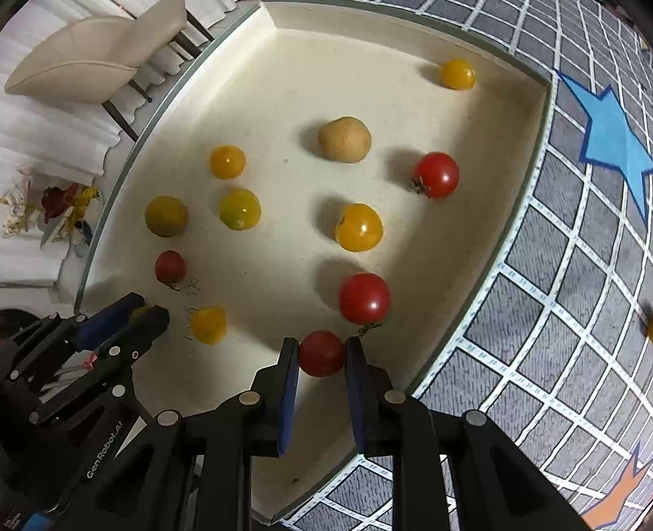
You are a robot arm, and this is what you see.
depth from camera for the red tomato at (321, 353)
108 mm.

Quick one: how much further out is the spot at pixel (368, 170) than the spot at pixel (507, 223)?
44 mm.

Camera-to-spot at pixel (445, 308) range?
107 mm.

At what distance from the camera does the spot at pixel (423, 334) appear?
114 mm.

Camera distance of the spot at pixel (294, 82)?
146 mm.

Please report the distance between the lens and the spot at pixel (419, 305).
120 mm.

